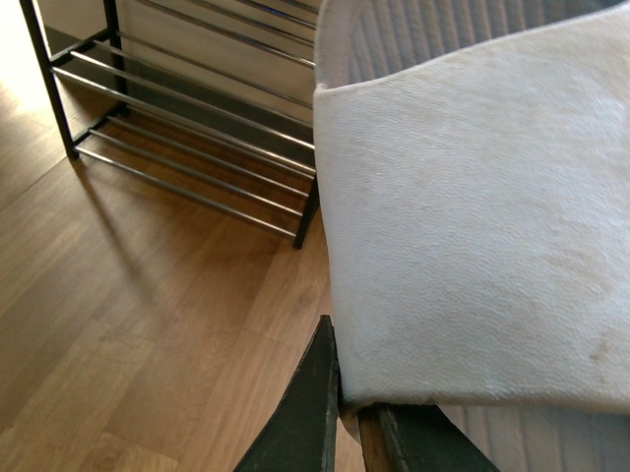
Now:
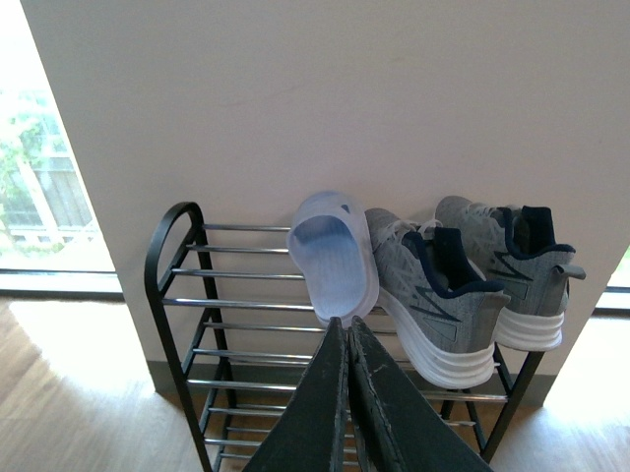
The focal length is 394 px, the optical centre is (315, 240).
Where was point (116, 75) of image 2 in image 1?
out of view
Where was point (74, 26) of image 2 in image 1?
out of view
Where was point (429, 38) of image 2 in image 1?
out of view
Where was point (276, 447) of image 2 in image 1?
on the gripper
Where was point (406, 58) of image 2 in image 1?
out of view
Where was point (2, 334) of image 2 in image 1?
out of view
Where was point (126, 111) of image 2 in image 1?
out of view
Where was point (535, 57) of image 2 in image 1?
out of view
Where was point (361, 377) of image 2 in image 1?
on the gripper
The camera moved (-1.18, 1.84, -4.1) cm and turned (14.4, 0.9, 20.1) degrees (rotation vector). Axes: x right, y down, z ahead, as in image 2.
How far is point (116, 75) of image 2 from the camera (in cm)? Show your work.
Match in image 1: out of view, so can't triangulate
Depth by eye ≈ 51.2 cm
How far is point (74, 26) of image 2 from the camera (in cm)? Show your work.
Match in image 1: out of view, so can't triangulate
Depth by eye ≈ 48.0 cm
